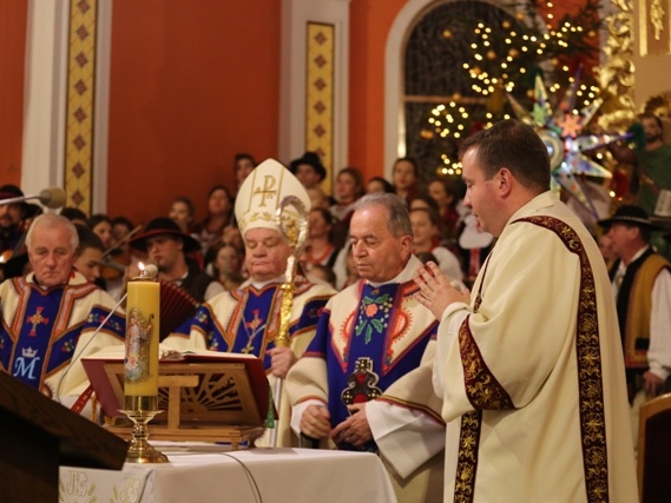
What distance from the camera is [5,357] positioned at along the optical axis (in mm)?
8985

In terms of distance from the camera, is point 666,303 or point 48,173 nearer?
point 666,303

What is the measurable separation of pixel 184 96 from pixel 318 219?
4782 mm

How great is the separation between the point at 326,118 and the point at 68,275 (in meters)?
12.2

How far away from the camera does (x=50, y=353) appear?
8878mm

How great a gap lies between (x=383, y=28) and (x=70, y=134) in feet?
19.3

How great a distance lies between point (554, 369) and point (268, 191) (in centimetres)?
394

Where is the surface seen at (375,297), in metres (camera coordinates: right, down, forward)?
(0.16, 0.19, 8.00)

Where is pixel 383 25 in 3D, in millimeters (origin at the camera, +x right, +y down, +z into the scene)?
(546, -2555, 22159)

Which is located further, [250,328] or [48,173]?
[48,173]

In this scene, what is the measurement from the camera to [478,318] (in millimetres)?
5606

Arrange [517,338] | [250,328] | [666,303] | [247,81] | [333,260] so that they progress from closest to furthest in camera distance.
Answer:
1. [517,338]
2. [250,328]
3. [666,303]
4. [333,260]
5. [247,81]

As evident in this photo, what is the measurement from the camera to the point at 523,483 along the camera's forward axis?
5564 mm

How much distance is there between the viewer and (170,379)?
19.8 ft

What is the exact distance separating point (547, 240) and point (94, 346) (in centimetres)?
344

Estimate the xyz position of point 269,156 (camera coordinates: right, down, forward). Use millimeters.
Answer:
(-699, -1011, 20783)

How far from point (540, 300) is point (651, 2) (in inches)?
446

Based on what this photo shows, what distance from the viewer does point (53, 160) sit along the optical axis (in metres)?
16.8

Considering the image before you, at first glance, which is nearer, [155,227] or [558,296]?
[558,296]

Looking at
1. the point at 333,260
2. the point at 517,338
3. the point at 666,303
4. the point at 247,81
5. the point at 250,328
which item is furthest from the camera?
the point at 247,81

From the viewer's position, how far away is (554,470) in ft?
18.2

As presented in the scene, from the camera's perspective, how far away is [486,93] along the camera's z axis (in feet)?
65.2

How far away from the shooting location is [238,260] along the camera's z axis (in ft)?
47.6
